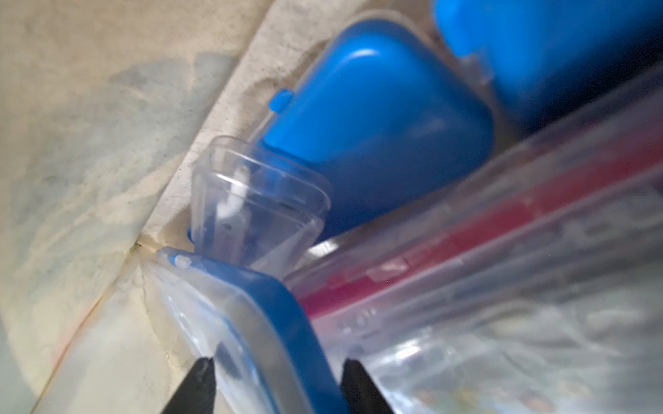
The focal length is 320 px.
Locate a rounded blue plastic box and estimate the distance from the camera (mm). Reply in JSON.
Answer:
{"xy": [384, 128], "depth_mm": 85}

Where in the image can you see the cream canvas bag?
(39, 103)

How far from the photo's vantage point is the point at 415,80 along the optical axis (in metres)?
0.07

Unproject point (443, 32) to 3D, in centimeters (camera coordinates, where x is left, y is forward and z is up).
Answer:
(-2.4, 7.3, 3.6)

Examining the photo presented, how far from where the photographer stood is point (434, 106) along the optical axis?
79 millimetres

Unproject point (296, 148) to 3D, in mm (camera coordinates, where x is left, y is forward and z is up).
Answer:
(11, 94, 16)

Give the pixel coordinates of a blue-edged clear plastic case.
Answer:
(281, 308)

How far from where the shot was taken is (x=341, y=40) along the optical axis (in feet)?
0.24

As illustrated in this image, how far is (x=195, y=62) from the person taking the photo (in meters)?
0.09

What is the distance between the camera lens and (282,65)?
10.5 cm

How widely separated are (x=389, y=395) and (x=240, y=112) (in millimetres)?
102

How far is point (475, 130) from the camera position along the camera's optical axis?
8.2 cm

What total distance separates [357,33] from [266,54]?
42mm

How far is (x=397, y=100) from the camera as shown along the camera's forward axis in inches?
3.10

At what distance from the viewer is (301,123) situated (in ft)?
0.29
